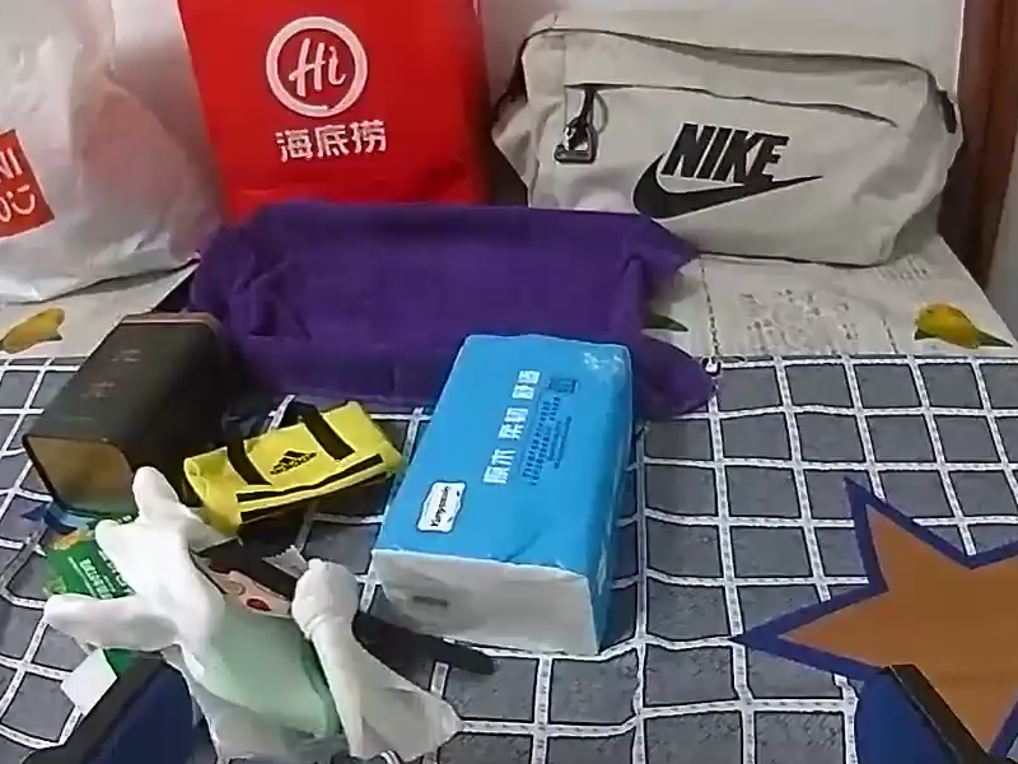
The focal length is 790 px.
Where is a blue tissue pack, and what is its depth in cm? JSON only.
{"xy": [496, 531], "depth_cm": 30.5}
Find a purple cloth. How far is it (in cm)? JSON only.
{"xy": [334, 302], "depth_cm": 55.8}
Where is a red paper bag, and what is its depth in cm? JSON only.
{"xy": [334, 37], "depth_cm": 53.8}
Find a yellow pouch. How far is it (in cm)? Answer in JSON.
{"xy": [285, 467], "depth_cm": 39.9}
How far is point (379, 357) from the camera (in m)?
0.444
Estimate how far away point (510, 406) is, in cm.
36.1
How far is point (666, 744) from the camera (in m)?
0.270
